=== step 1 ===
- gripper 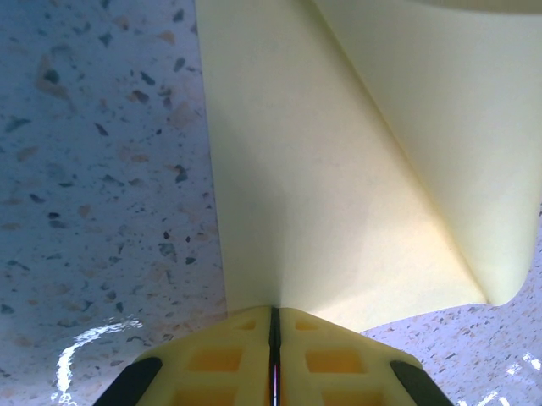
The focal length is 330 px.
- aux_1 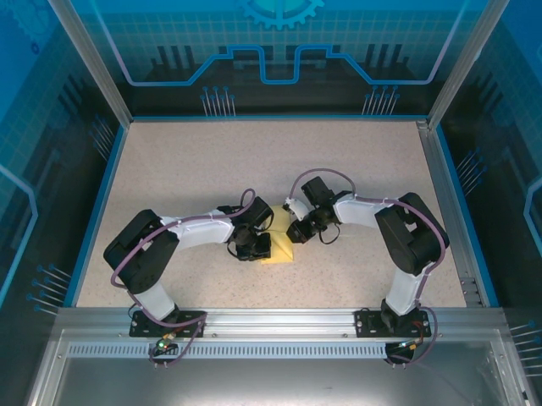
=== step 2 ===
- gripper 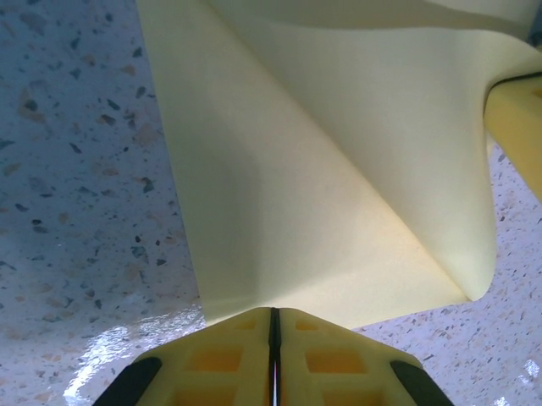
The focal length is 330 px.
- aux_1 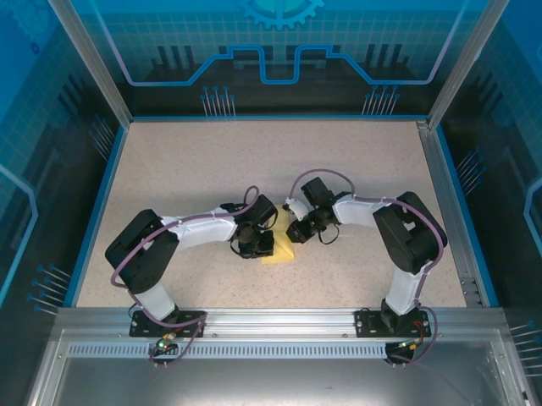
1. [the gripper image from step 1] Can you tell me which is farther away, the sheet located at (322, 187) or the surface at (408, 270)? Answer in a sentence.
That's the surface at (408, 270).
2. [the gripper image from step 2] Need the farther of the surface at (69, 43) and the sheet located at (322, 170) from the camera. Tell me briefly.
Probably the sheet located at (322, 170).
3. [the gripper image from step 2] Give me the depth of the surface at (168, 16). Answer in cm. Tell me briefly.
Depth: 6.1cm.
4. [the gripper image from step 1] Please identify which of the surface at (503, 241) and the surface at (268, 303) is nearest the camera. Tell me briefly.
Closer: the surface at (268, 303)
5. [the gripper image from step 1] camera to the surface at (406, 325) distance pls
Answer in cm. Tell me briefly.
Around 12.0cm.
